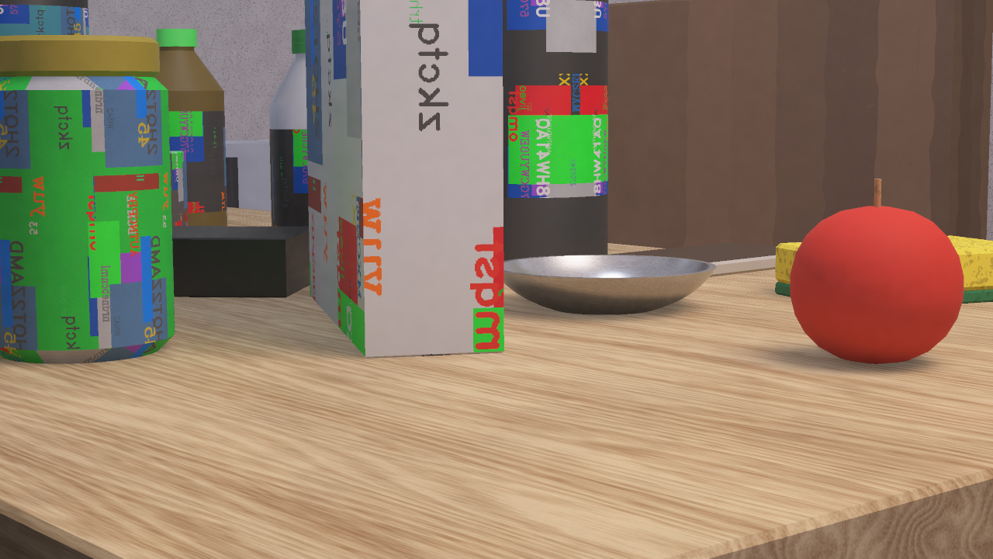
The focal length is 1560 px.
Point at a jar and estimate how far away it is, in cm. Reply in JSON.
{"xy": [84, 199], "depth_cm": 57.6}
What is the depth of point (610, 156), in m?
2.643
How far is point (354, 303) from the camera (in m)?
0.621
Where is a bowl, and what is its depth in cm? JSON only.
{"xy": [605, 289], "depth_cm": 68.6}
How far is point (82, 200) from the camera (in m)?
0.576
